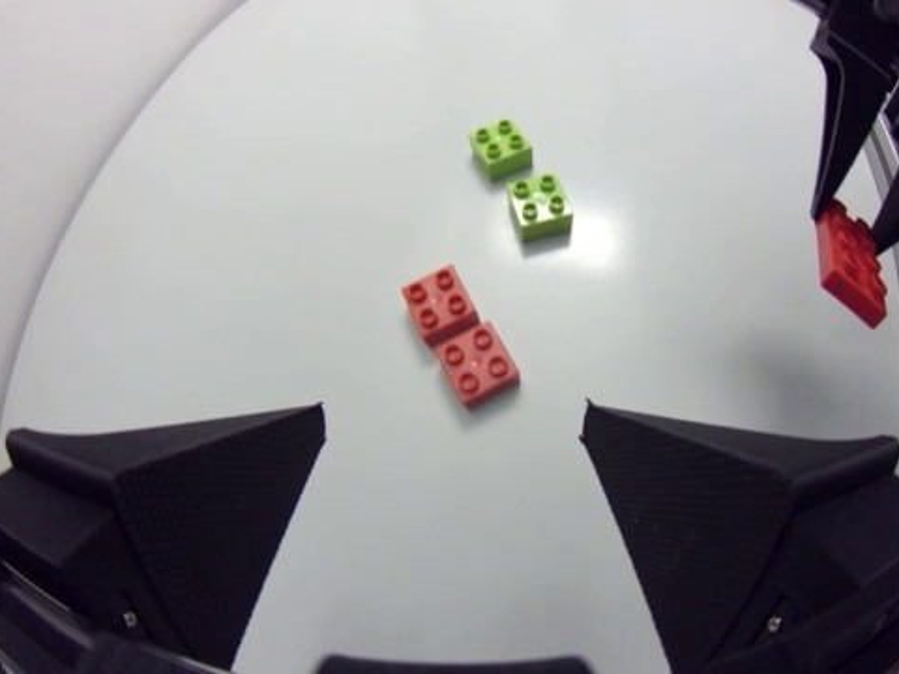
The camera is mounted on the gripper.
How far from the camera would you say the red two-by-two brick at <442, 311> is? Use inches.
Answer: about 8.6 in
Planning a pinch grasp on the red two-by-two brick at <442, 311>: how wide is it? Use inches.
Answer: about 1.2 in
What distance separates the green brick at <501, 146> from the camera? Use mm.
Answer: about 251 mm
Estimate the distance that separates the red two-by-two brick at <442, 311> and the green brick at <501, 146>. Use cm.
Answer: about 11.2 cm
